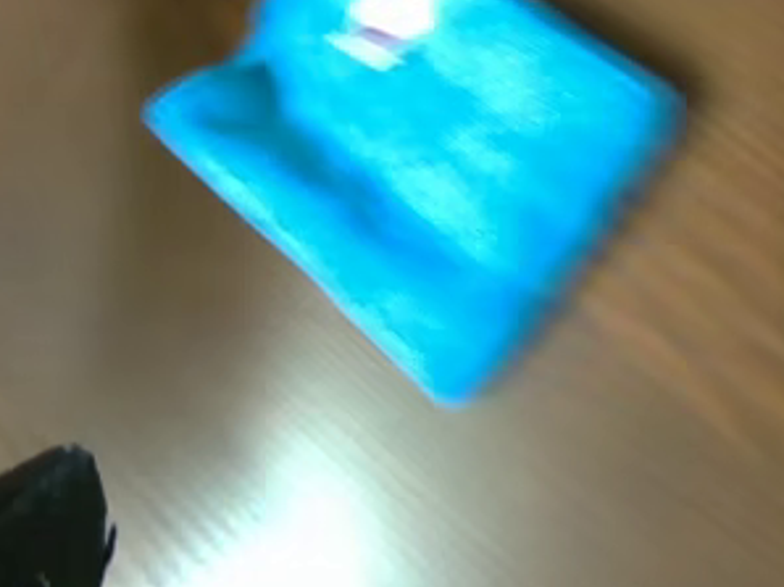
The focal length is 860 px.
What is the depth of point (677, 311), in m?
0.301
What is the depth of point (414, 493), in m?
0.304
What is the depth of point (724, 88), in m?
0.313
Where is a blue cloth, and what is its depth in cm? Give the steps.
Pixel: (427, 135)
Edge pixels: (252, 27), (579, 262)
Size in the image = √((579 - 252)² + (262 - 27)²) = 403 px
Real size ≈ 15.0 cm
Depth = focal length · real size / size in the image = 860 · 15.0 / 403 = 32.0 cm
